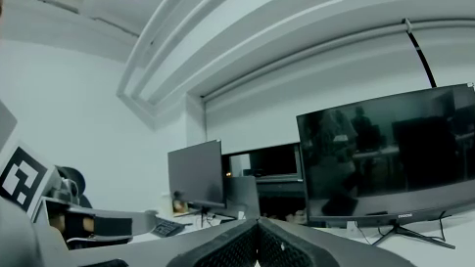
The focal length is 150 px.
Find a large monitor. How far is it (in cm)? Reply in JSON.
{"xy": [195, 168], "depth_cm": 83.4}
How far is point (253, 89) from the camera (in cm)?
108.4
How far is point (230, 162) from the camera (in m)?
1.326
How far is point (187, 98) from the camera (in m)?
1.256
